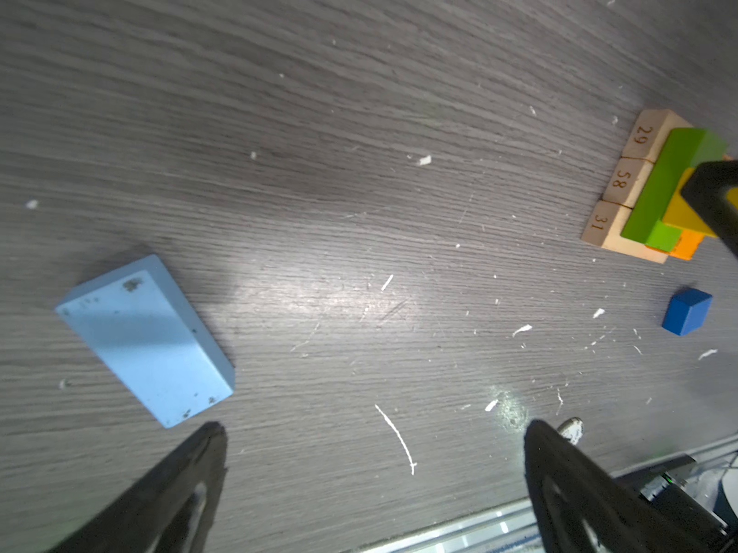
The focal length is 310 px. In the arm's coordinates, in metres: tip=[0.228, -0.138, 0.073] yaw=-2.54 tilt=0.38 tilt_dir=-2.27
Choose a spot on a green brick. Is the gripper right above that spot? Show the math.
Green brick: pixel (693, 146)
Going straight down, the gripper lands at: (317, 328)
Gap right in the image ≈ 0.196 m
Gap up in the image ≈ 0.077 m
Image right, in the arm's axes = (cos(yaw), sin(yaw)) = (cos(-2.54), sin(-2.54)) = (-0.824, -0.566)
Image up, in the arm's axes = (-sin(yaw), cos(yaw)) = (0.566, -0.824)
Move = gap right × image right + gap up × image up = 0.196 × (-0.824, -0.566) + 0.077 × (0.566, -0.824) = (-0.118, -0.174) m
New position = tip + move = (0.228, -0.138) + (-0.118, -0.174) = (0.110, -0.312) m
Length of the move = √((-0.118)² + (-0.174)²) = 0.210 m
Lined up (within 0.02 m)? 0.210 ≥ 0.02, so no
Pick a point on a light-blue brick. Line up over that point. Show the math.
Light-blue brick: pixel (131, 314)
Going straight down, the gripper lands at: (317, 328)
Gap right in the image ≈ -0.067 m
Gap up in the image ≈ 0.028 m
Image right, in the arm's axes = (cos(yaw), sin(yaw)) = (cos(-2.54), sin(-2.54)) = (-0.824, -0.566)
Image up, in the arm's axes = (-sin(yaw), cos(yaw)) = (0.566, -0.824)
Move = gap right × image right + gap up × image up = -0.067 × (-0.824, -0.566) + 0.028 × (0.566, -0.824) = (0.071, 0.015) m
New position = tip + move = (0.228, -0.138) + (0.071, 0.015) = (0.299, -0.123) m
Length of the move = √(0.071² + 0.015²) = 0.073 m
Already lined up (within 0.02 m)? 0.073 ≥ 0.02, so no
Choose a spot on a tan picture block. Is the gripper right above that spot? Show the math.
Tan picture block: pixel (632, 171)
Going straight down, the gripper lands at: (317, 328)
Gap right in the image ≈ 0.183 m
Gap up in the image ≈ 0.065 m
Image right, in the arm's axes = (cos(yaw), sin(yaw)) = (cos(-2.54), sin(-2.54)) = (-0.824, -0.566)
Image up, in the arm's axes = (-sin(yaw), cos(yaw)) = (0.566, -0.824)
Move = gap right × image right + gap up × image up = 0.183 × (-0.824, -0.566) + 0.065 × (0.566, -0.824) = (-0.114, -0.157) m
New position = tip + move = (0.228, -0.138) + (-0.114, -0.157) = (0.114, -0.295) m
Length of the move = √((-0.114)² + (-0.157)²) = 0.194 m
Lined up (within 0.02 m)? 0.194 ≥ 0.02, so no
